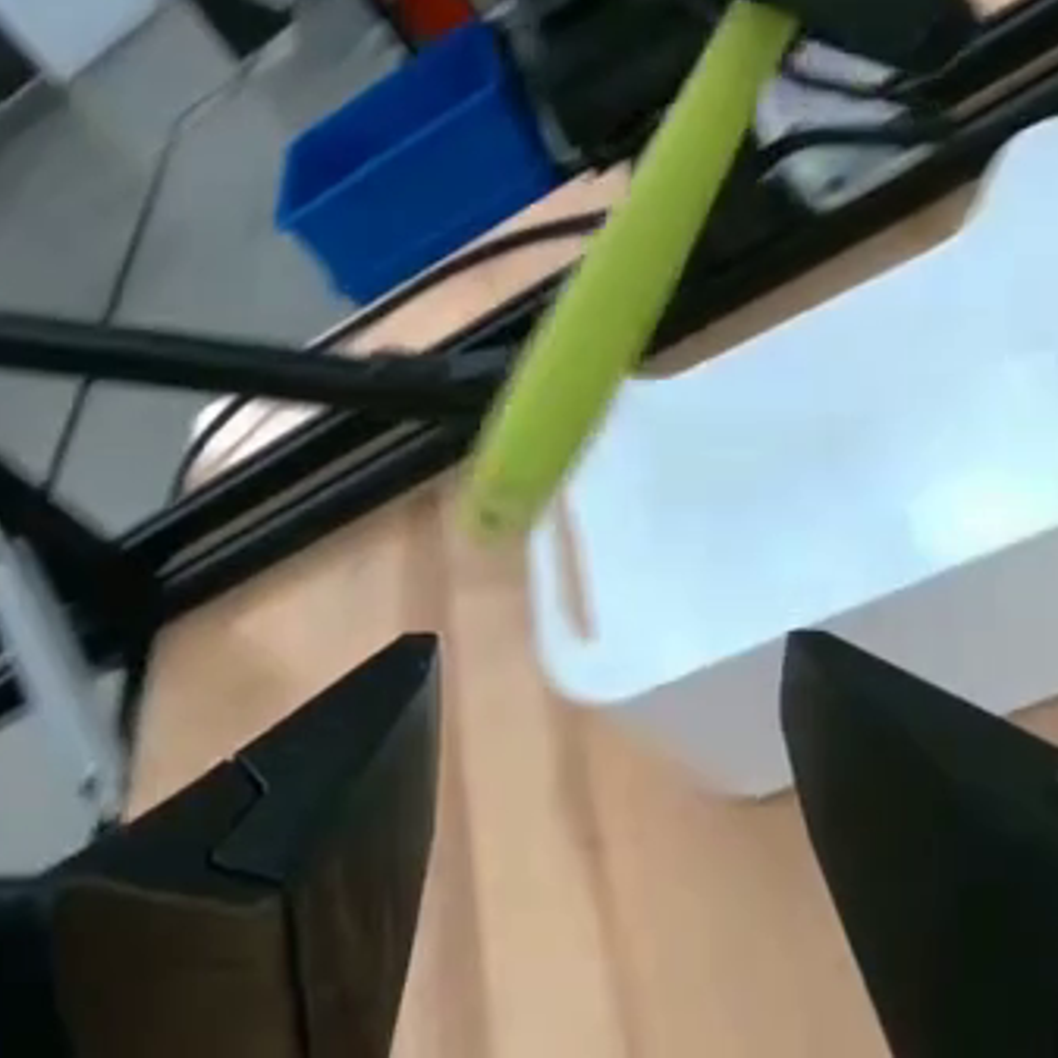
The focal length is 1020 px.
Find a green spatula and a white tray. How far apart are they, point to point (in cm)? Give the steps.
Green spatula: pixel (620, 243), depth ≈ 16.9 cm
White tray: pixel (1009, 557), depth ≈ 22.1 cm
Offset in the image plane ≈ 10.7 cm
Depth offset = 22.1 − 16.9 = 5.2 cm
Straight-line distance = √(offset in the image plane² + depth offset²) = √(10.7² + 5.2²) = 11.9 cm
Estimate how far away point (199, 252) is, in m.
3.372
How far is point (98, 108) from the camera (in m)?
4.542
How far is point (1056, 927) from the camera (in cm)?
6.1
